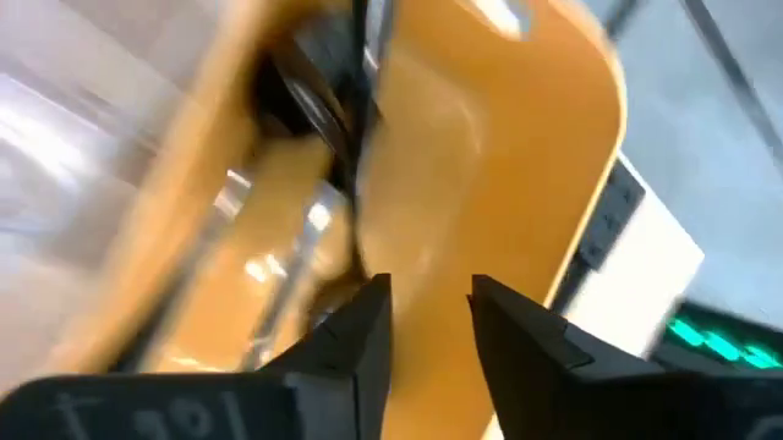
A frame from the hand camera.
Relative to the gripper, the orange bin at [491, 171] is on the right.
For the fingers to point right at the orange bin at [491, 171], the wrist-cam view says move up.
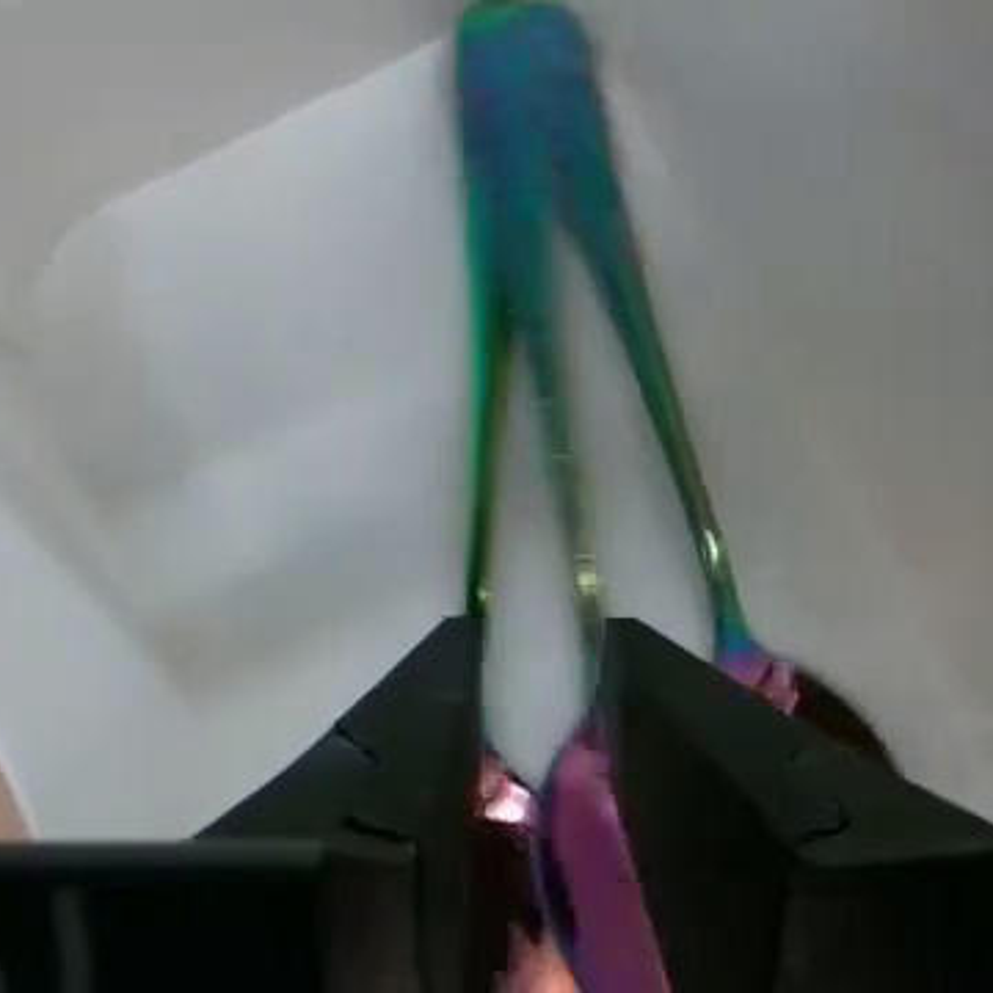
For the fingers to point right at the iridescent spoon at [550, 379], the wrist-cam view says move up.
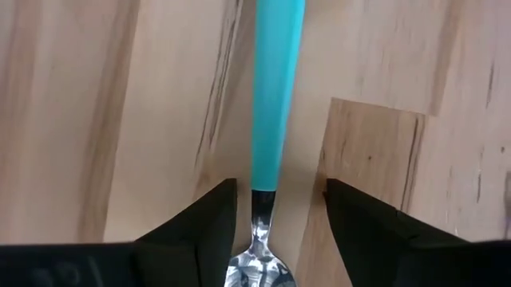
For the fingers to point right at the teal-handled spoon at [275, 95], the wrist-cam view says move up.
